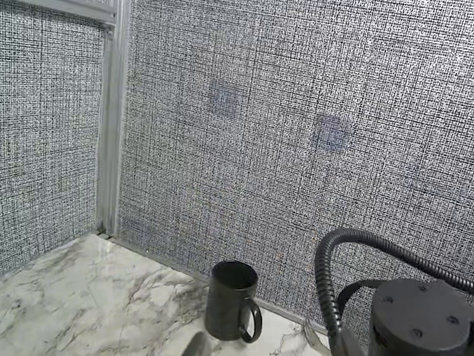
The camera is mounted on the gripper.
**Would a ruler show the black mug as wider than 10 centimetres?**
No

**How far off is the black mug from whoever took this picture?**
53 centimetres

